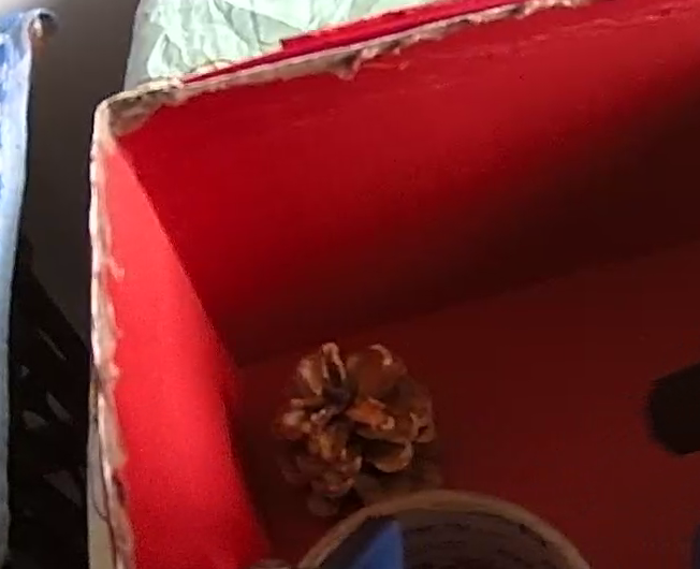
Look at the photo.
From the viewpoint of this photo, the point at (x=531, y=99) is 23.1 cm away.
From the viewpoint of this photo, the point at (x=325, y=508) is 24.5 cm away.
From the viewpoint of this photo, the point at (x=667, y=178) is 27.1 cm away.
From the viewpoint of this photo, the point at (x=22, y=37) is 52.3 cm away.
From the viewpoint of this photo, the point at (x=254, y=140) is 22.2 cm away.
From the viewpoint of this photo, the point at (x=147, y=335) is 19.0 cm away.
